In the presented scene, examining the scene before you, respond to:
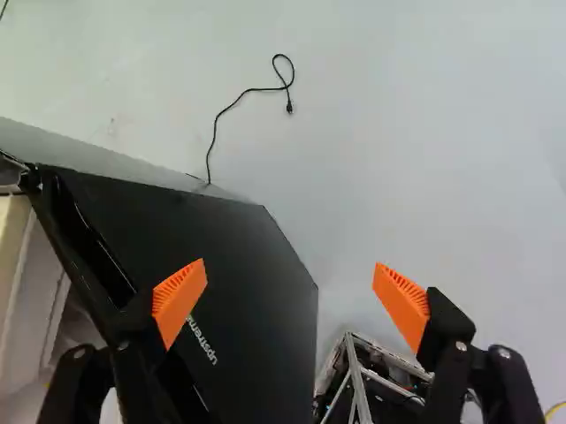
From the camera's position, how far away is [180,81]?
41.67 inches

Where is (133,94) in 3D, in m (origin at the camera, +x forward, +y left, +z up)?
(1.096, 0.834, 0.677)

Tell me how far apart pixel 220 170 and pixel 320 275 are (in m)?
0.706

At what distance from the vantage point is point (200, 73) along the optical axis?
1044 millimetres

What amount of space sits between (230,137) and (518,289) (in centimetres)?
148.2

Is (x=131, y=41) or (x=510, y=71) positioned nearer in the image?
(x=510, y=71)

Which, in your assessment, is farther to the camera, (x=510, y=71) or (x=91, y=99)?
(x=91, y=99)

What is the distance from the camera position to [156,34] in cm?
107.4

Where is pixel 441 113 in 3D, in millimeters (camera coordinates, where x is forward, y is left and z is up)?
(914, -653, 475)

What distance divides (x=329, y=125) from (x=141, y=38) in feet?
3.644

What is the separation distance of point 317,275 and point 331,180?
1.470 feet

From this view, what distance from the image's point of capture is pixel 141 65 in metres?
1.087

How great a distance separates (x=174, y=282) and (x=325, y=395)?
3.619 feet

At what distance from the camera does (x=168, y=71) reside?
42.01 inches

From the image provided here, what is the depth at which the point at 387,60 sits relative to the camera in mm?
930

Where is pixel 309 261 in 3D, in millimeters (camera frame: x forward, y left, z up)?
(1004, -81, -185)

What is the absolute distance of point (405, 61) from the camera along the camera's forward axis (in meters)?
0.921

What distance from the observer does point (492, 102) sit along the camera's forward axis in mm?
885

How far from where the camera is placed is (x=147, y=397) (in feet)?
0.266

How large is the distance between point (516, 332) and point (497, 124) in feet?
3.010
